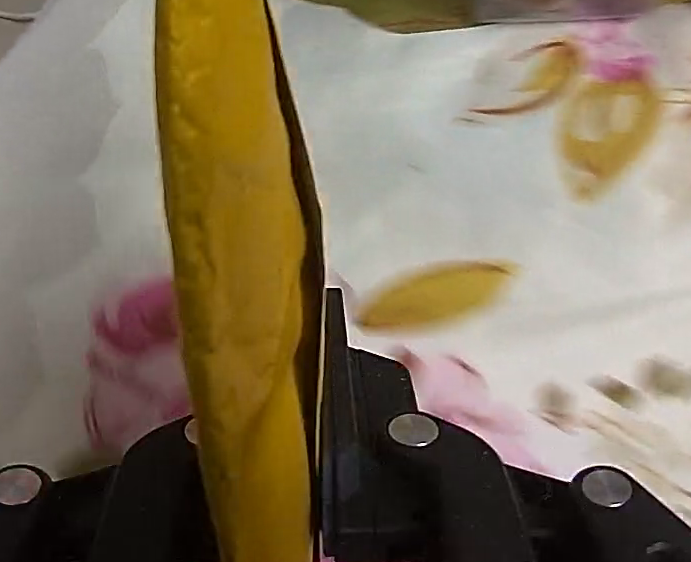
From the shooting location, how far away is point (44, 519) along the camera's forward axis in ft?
0.22

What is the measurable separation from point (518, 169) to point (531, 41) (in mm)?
52

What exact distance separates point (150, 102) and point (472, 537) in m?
0.21

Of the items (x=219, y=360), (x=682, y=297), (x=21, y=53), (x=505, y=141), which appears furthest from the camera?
(x=21, y=53)

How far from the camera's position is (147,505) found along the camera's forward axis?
0.07m

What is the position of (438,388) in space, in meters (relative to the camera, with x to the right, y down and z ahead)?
(0.028, 0.033, 0.183)

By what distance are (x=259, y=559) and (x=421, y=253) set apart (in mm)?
137

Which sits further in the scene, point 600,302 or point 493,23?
point 493,23

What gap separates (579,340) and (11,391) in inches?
7.71

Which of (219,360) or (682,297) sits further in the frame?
(682,297)

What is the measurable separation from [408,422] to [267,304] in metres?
0.04

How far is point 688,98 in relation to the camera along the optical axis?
7.43 inches

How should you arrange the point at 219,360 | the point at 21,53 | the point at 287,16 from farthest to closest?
the point at 21,53, the point at 287,16, the point at 219,360

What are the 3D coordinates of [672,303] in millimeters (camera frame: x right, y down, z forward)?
(103, 11, 176)

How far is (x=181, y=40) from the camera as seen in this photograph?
0.160ft

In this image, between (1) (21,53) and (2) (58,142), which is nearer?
(2) (58,142)

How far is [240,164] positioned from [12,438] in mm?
193

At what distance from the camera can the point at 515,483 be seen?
0.08 meters

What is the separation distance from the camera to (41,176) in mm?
235

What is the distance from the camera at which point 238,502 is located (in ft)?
0.21

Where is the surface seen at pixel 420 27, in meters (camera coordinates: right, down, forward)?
(0.029, -0.092, 0.212)

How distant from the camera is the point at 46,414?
0.20 metres

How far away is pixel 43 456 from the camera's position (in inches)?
7.62
